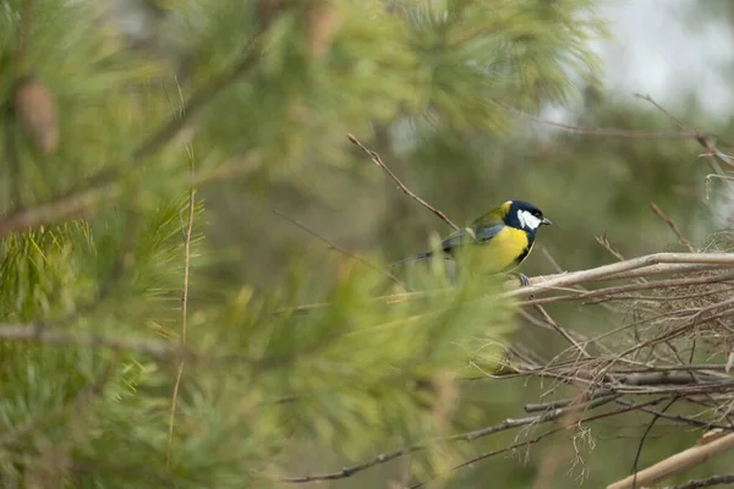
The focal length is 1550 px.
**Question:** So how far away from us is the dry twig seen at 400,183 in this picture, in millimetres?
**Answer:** 1189 millimetres

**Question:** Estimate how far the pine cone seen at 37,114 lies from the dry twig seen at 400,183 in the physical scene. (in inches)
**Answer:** 16.2 inches

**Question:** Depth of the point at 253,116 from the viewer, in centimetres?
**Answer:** 85.7 centimetres

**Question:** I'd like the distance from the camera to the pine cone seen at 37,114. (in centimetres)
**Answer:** 83.0 centimetres

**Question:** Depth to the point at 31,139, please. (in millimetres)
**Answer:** 834 millimetres

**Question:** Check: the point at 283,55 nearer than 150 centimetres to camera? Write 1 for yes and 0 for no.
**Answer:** 1

